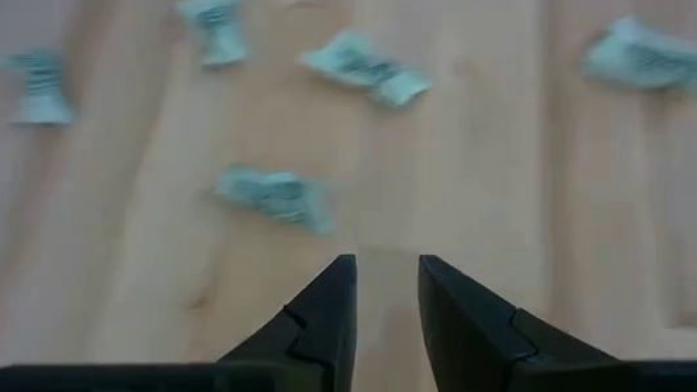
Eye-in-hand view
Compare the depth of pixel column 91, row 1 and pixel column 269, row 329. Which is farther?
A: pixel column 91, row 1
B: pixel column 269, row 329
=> A
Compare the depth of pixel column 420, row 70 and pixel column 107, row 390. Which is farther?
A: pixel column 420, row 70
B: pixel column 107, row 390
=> A
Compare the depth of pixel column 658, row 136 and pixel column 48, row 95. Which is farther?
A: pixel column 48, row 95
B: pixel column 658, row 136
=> A
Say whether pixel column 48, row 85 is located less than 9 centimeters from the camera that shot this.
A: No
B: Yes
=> A
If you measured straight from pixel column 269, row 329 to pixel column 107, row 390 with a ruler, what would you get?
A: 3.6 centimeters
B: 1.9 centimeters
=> A
